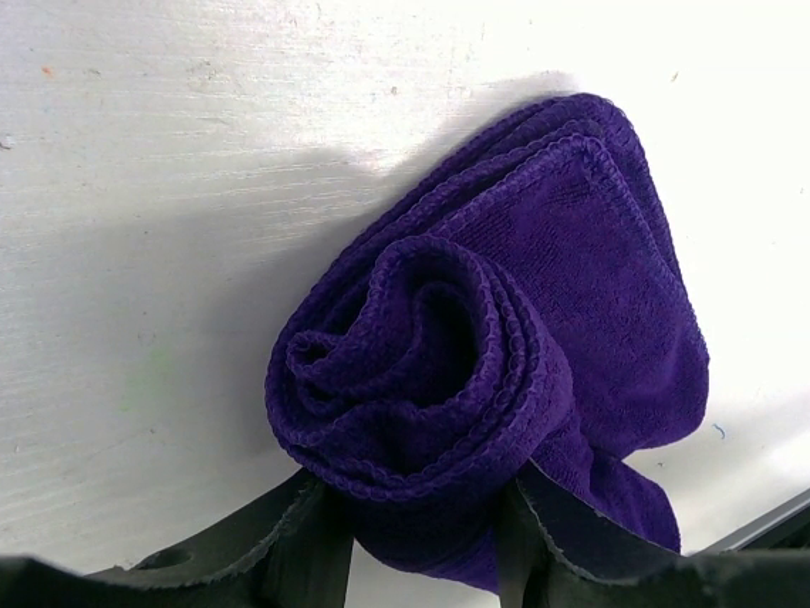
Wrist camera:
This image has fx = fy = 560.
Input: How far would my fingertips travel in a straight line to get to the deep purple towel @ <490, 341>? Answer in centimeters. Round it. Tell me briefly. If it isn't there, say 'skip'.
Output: Right now, the deep purple towel @ <490, 341> is 5 cm from the gripper tips.
